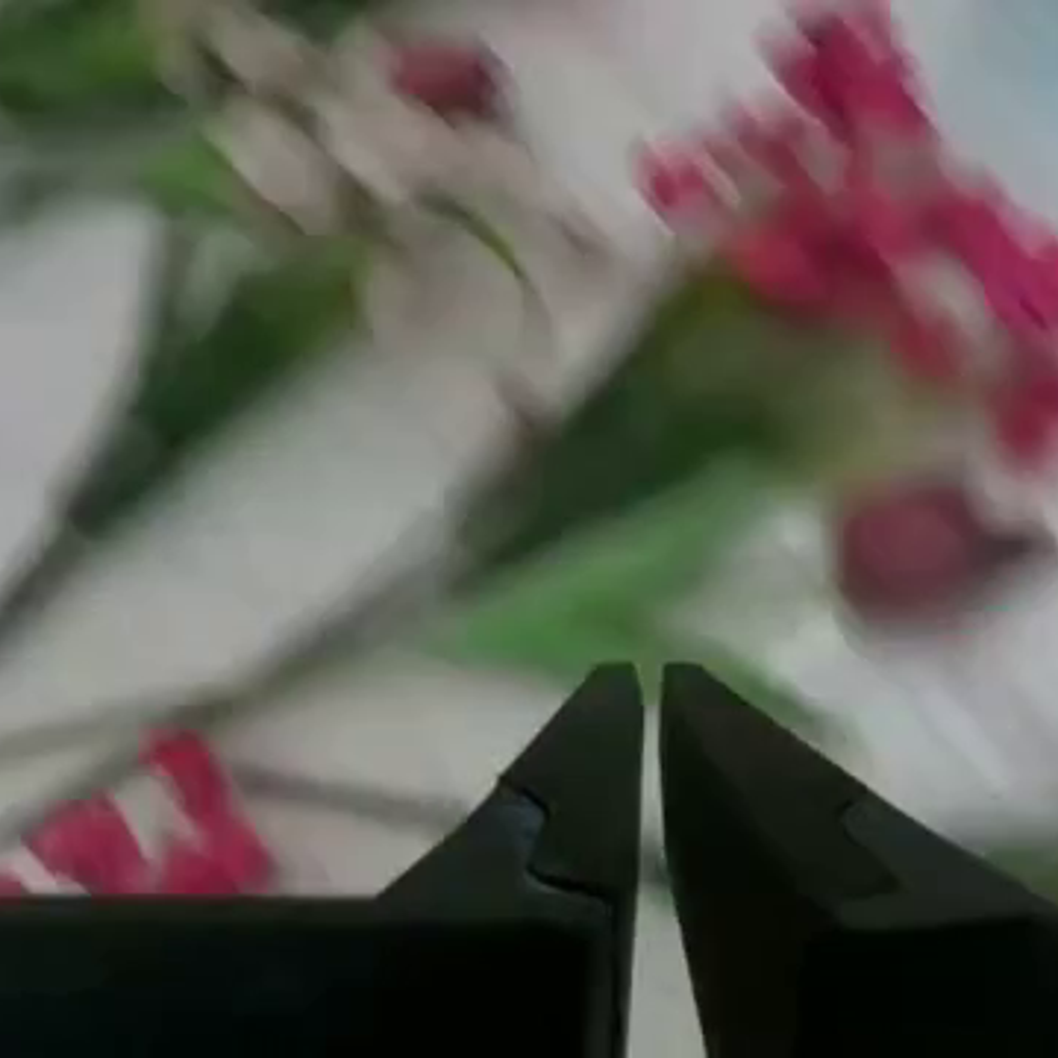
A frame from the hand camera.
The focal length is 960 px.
Prompt: What's the physical length of the maroon tulip at pixel (924, 553)? Answer in a sentence.
Response: Based on the photo, the length of the maroon tulip at pixel (924, 553) is estimated at 1.7 inches.

Prompt: I'd like to know the width of the maroon tulip at pixel (924, 553). Answer in a sentence.
Response: The width across the maroon tulip at pixel (924, 553) works out to 1.2 inches.

